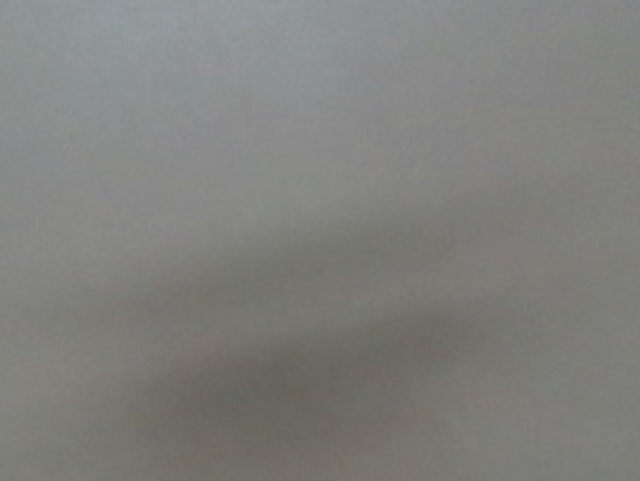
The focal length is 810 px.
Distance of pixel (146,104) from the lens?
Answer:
I'd say 51.6 cm.
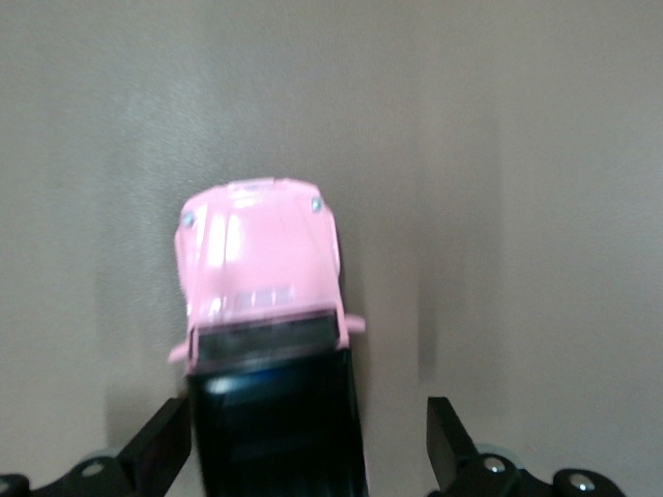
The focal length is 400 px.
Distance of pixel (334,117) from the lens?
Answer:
I'd say 15.4 cm.
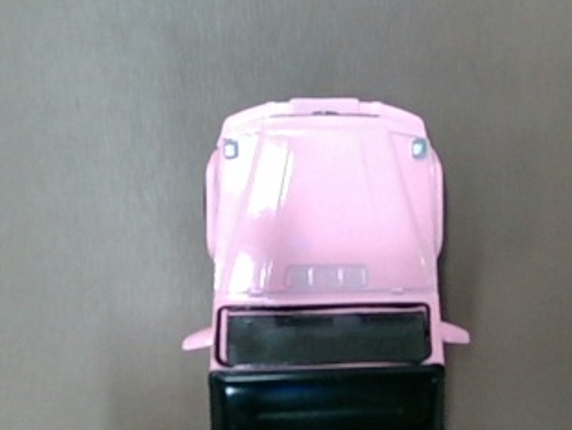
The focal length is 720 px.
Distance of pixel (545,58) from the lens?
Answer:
I'd say 17.1 cm.
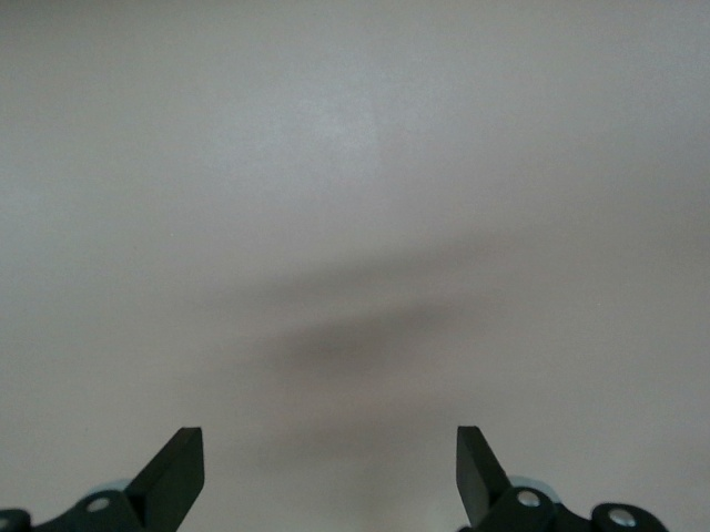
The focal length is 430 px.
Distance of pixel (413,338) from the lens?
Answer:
I'd say 55.7 cm.
